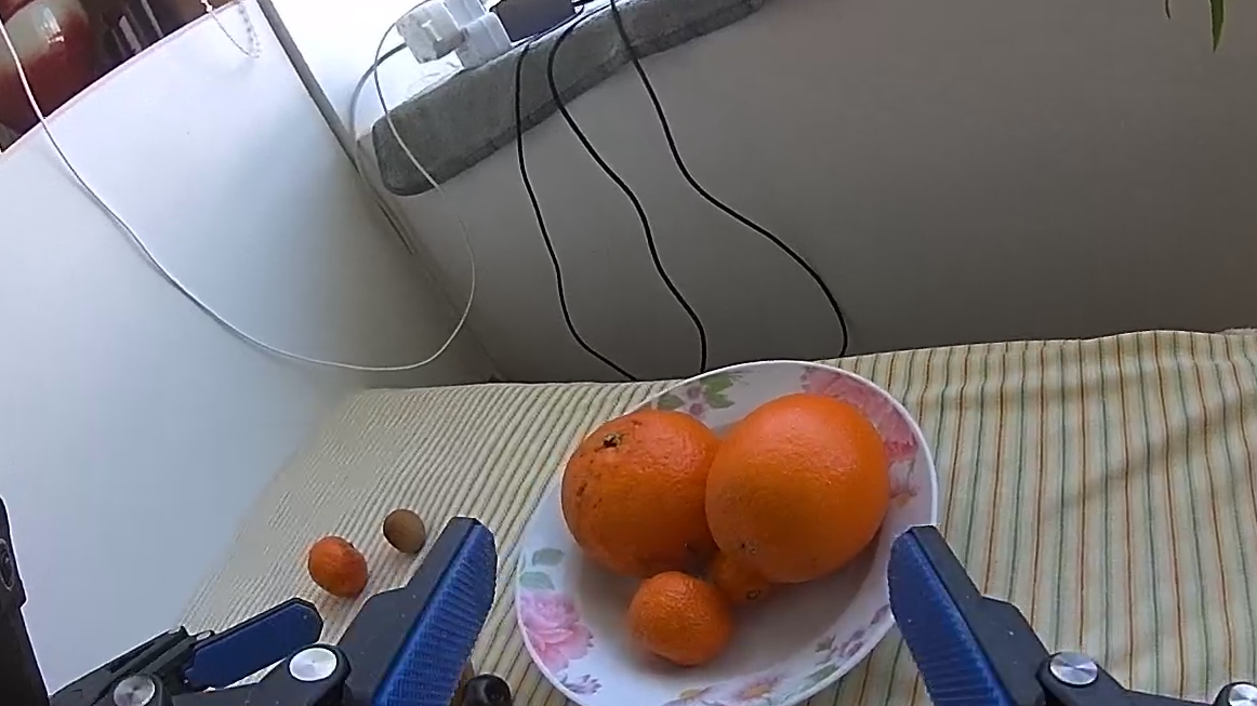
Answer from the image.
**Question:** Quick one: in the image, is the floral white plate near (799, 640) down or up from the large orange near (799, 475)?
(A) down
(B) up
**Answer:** (A)

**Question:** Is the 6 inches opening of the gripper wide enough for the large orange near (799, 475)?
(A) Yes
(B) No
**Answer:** (A)

